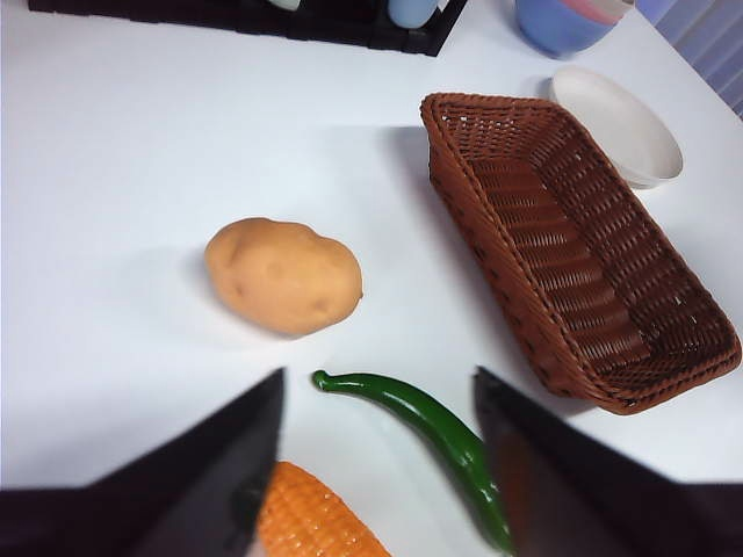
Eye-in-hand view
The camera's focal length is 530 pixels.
what correction lines the end effector up with the cucumber at (430, 425)? horizontal and vertical
1: left by 30 millimeters; up by 120 millimeters 2: left by 30 millimeters; down by 120 millimeters 3: right by 30 millimeters; down by 120 millimeters 4: right by 30 millimeters; up by 120 millimeters
3: right by 30 millimeters; down by 120 millimeters
From fingertips to the potato at (285, 276), what's the distance?
1: 20 millimeters 2: 41 millimeters 3: 82 millimeters 4: 164 millimeters
4: 164 millimeters
how far do I still have to push forward to be even with the cucumber at (430, 425)
1: 588 millimeters 2: 296 millimeters 3: 150 millimeters
3: 150 millimeters
